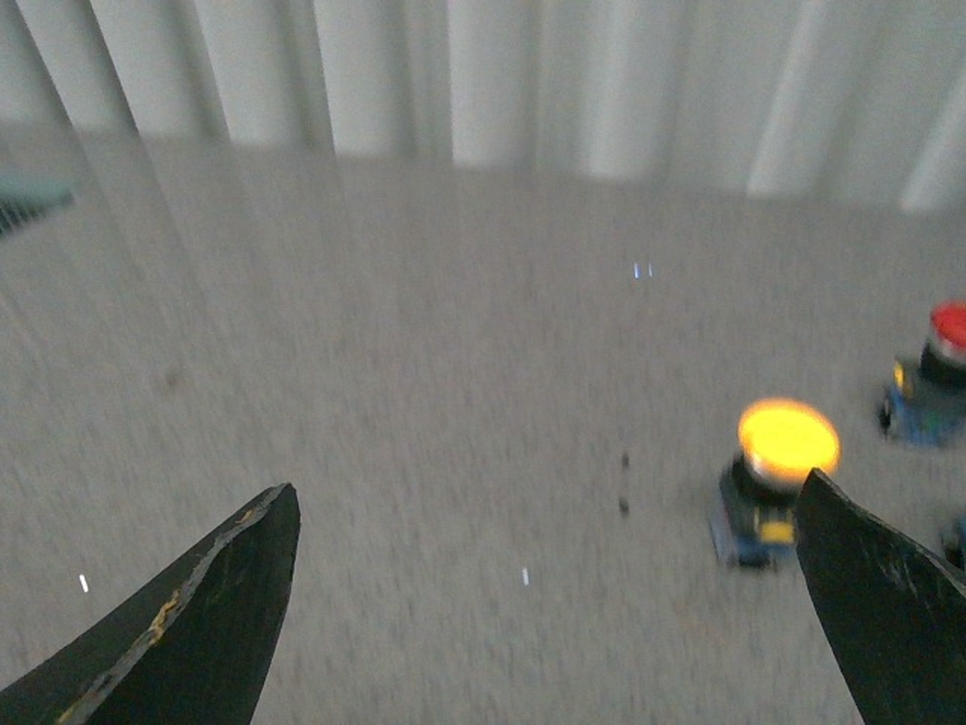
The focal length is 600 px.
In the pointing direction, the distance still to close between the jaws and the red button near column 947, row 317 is 0.20 m.
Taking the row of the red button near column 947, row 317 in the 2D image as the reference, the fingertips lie below it.
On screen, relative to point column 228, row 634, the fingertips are higher.
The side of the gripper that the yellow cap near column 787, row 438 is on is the right.
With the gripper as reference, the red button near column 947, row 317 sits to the right.
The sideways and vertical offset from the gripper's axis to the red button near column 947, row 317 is 0.23 m to the right and 0.06 m down.
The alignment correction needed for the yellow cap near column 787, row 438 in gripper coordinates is 0.11 m to the right and 0.07 m down.
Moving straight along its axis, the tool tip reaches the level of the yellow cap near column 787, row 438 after 0.12 m.
